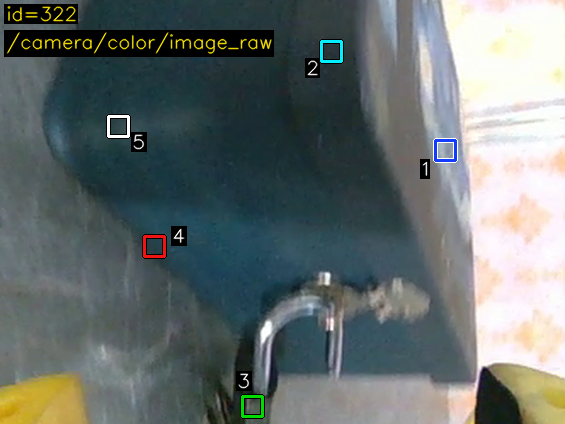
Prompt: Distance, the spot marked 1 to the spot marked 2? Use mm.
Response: 107 millimetres

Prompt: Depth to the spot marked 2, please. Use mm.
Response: 122 millimetres

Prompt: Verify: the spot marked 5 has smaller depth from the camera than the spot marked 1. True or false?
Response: true

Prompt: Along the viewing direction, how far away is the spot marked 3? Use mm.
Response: 196 millimetres

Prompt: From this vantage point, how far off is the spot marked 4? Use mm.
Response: 180 millimetres

